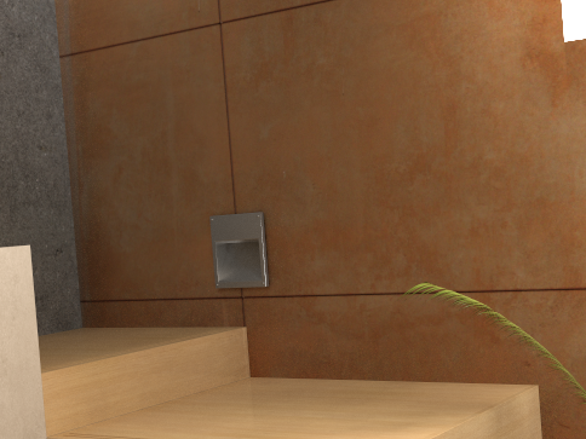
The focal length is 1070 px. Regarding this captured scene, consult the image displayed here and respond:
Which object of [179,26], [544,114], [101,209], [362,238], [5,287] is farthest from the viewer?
[101,209]

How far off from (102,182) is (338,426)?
1.70m

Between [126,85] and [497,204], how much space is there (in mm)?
1532

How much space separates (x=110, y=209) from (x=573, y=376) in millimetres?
1961

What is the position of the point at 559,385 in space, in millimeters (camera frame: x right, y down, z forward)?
(786, 490, 3197)

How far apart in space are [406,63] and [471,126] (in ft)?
0.98

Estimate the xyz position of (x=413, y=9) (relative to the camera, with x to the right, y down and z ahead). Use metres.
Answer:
(0.37, -0.66, 3.39)

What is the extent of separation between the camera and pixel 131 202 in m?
4.06

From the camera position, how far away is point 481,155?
10.8ft

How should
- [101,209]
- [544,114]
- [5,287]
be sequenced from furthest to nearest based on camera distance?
[101,209] → [544,114] → [5,287]

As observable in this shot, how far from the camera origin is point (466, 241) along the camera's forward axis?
333 cm

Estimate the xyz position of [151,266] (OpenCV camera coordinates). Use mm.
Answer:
(-531, 178, 4016)

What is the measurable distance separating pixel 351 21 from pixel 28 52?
1.33 m

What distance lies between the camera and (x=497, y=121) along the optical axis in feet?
10.7

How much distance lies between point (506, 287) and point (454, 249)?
201 mm

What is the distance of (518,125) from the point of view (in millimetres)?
3227

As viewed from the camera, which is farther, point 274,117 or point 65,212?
point 65,212

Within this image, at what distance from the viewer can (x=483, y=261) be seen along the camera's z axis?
331 cm

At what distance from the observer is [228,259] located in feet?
12.7

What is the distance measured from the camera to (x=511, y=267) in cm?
326

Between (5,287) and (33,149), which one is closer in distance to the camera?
(5,287)

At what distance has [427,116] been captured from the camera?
338cm

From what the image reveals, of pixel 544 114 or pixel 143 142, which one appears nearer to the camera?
pixel 544 114
